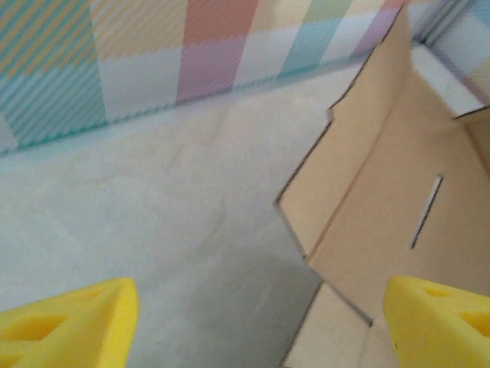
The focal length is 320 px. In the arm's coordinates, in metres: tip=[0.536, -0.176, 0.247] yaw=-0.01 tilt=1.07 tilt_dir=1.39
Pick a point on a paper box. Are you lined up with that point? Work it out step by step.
Paper box: at (405, 189)
Going straight down, the gripper lands at: (181, 356)
Error right in the image ≈ 0.108 m
Error up in the image ≈ 0.078 m
Image right, in the arm's axes = (cos(yaw), sin(yaw)) = (cos(-0.01), sin(-0.01)) = (1.000, -0.010)
Image up, in the arm's axes = (-sin(yaw), cos(yaw)) = (0.010, 1.000)
Move = error right × image right + error up × image up = 0.108 × (1.000, -0.010) + 0.078 × (0.010, 1.000) = (0.109, 0.077) m
New position = tip + move = (0.536, -0.176) + (0.109, 0.077) = (0.645, -0.099) m
Distance to move = √(0.109² + 0.077²) = 0.133 m
Lined up (within 0.02 m)? 0.133 ≥ 0.02, so no
